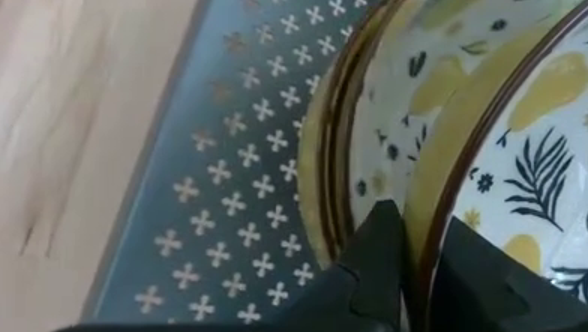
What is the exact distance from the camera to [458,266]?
0.239ft

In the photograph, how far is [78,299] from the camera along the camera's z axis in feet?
0.865

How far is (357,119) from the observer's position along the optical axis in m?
0.106

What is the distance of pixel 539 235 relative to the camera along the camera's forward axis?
126mm

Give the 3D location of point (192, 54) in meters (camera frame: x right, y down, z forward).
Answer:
(-0.030, -0.034, 0.152)

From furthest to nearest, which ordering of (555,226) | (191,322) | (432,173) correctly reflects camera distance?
(191,322) → (555,226) → (432,173)

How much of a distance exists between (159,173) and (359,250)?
0.272 feet

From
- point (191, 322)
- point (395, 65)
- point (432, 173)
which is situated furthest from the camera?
point (191, 322)

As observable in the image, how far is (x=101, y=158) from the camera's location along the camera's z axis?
26.8 centimetres

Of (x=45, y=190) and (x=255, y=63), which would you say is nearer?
(x=255, y=63)

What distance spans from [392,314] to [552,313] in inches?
0.78

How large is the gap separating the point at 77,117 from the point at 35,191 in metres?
0.040

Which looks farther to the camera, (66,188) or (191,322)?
(66,188)

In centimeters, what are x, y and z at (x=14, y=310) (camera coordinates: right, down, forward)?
(-12.9, 6.7, 25.2)

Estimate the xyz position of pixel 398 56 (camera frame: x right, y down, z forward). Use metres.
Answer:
(0.023, -0.024, 0.105)

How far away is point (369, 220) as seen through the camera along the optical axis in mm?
96

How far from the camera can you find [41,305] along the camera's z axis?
257 millimetres

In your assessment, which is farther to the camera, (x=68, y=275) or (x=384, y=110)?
(x=68, y=275)

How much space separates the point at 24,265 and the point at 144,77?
10.8 cm

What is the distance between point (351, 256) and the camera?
7.8 centimetres

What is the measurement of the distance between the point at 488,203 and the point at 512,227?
11 millimetres

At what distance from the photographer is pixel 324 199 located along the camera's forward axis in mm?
108
